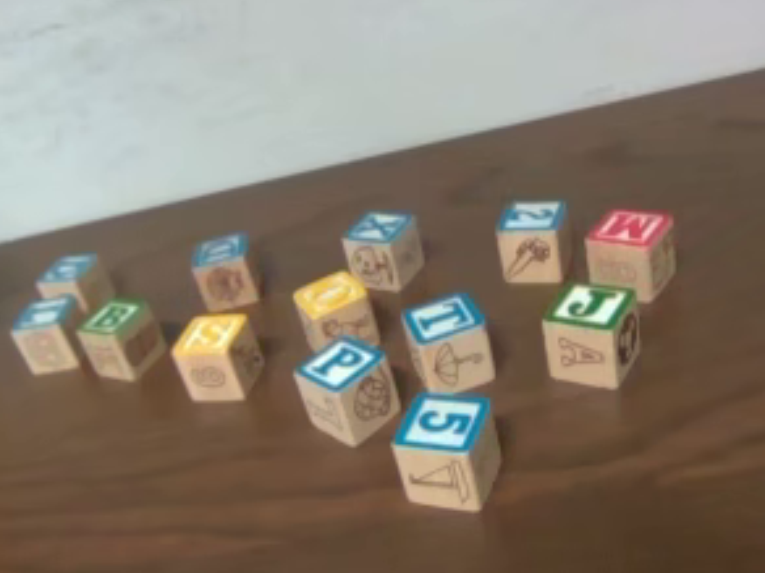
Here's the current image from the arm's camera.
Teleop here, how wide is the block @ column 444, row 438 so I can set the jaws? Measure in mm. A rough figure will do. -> It's about 39 mm across.
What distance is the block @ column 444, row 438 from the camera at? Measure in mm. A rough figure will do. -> Somewhere near 303 mm.
